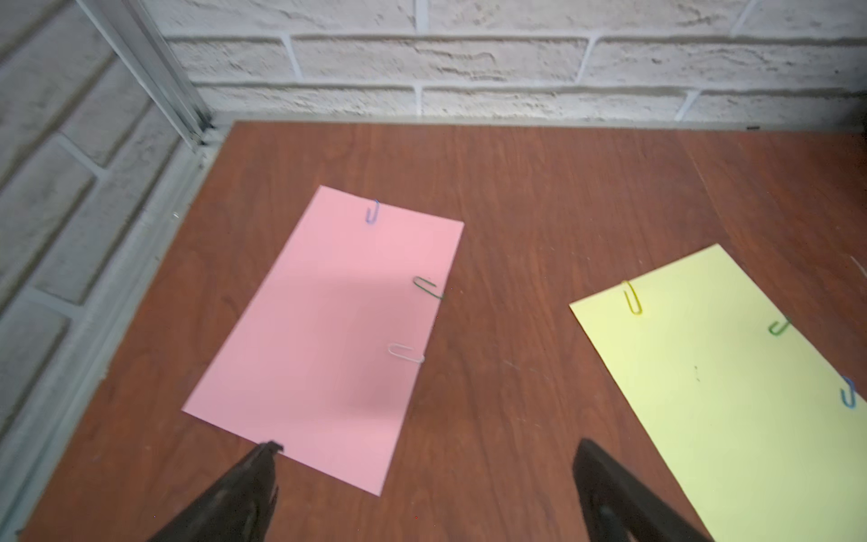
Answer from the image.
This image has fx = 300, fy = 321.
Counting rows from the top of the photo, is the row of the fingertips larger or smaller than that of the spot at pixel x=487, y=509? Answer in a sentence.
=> The row number is smaller for the fingertips.
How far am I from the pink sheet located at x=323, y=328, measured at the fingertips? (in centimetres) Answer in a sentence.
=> Distance is 17.8 cm.
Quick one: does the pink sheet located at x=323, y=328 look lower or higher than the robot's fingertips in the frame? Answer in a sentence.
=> The pink sheet located at x=323, y=328 is higher in the frame.
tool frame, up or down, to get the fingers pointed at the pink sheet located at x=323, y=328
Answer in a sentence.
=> The gripper should go down.
